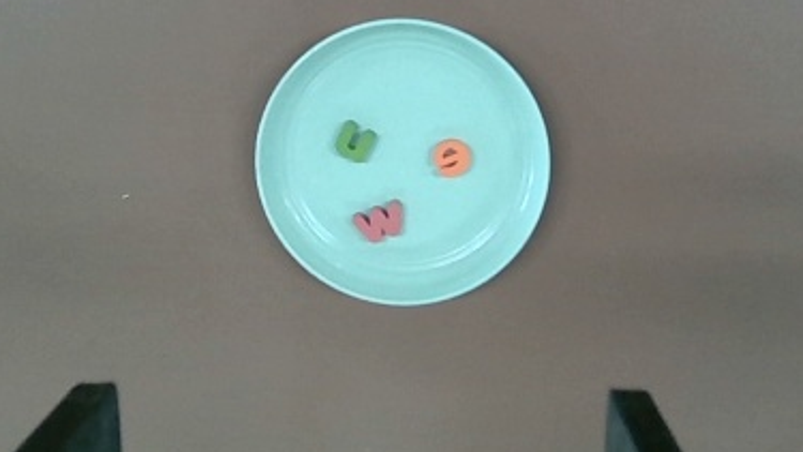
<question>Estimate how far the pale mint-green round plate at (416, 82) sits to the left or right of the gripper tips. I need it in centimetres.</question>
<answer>right: 0.9 cm</answer>
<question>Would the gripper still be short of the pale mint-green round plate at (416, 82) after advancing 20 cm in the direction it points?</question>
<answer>yes</answer>
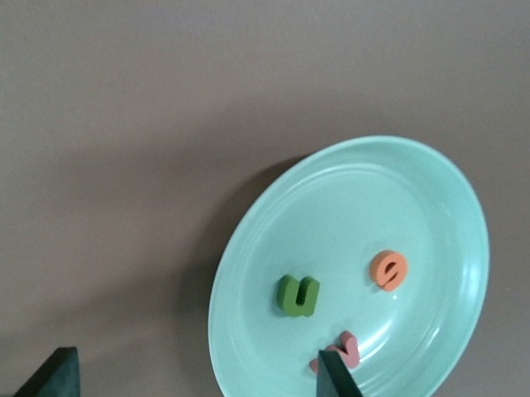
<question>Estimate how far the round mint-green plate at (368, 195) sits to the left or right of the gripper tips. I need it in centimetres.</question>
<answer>right: 9.9 cm</answer>
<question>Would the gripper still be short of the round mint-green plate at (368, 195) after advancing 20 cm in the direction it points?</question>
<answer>no</answer>
